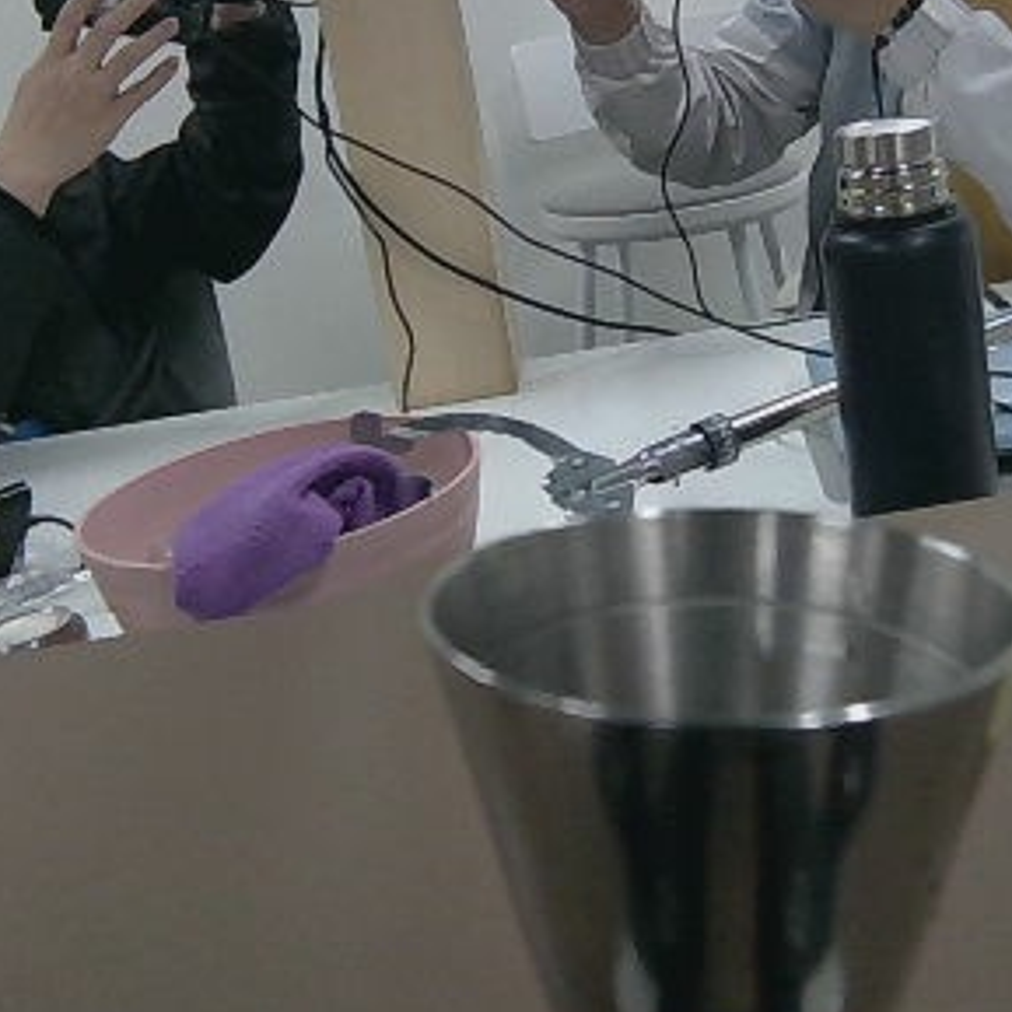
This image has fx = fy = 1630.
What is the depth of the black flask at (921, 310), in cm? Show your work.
Physical span ≈ 6.7 cm
Edge pixels: (832, 321), (982, 304)
Apparent span = √((982 - 832)² + (321 - 304)²) = 151 px
Depth = focal length · physical span / apparent span = 1630 · 6.7 / 151 = 72.3 cm
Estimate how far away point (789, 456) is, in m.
0.949
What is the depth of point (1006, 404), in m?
0.917
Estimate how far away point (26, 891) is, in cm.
45.8
